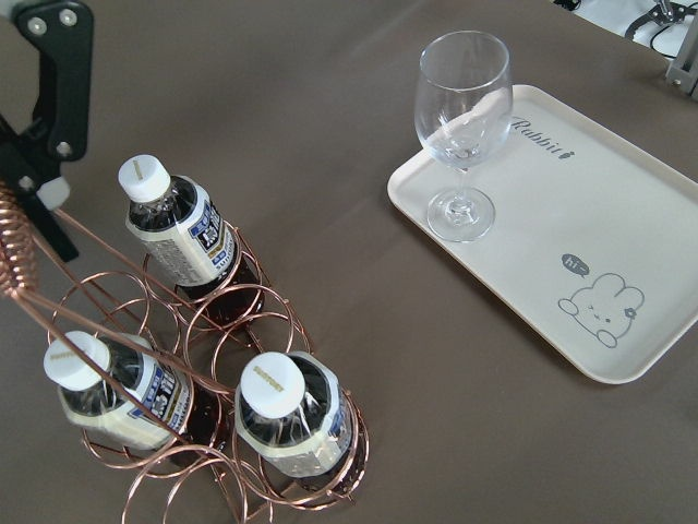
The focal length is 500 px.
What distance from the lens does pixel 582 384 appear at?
427 mm

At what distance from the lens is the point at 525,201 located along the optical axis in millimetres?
522

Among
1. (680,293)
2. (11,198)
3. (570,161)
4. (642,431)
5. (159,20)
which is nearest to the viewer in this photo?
(11,198)

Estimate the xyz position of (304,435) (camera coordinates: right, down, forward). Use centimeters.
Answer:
(-2.5, 9.5, 27.4)

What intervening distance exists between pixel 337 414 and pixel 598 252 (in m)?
0.324

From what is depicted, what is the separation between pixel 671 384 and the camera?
415mm

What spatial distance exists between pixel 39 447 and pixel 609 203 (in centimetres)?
60.6

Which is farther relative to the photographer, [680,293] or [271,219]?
[271,219]

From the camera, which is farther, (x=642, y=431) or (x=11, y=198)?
(x=642, y=431)

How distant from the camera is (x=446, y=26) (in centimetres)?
67.5

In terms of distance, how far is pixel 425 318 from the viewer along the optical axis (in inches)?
18.95

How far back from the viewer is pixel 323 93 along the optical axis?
65.5 cm

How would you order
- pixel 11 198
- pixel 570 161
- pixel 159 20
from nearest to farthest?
pixel 11 198, pixel 570 161, pixel 159 20

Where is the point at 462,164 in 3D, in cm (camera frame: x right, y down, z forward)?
(9.1, -7.8, 40.8)

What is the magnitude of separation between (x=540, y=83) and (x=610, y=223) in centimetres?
20.5

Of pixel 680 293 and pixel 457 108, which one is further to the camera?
pixel 680 293

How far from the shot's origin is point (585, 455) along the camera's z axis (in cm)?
40.2

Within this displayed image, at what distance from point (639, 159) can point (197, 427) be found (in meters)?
0.491

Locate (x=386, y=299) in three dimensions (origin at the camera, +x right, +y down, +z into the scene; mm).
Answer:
(36, 39, 498)

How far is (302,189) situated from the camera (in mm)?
585

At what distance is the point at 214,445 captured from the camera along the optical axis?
0.407 m

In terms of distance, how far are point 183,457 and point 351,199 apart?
30.9 centimetres

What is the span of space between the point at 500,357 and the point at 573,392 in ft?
0.213
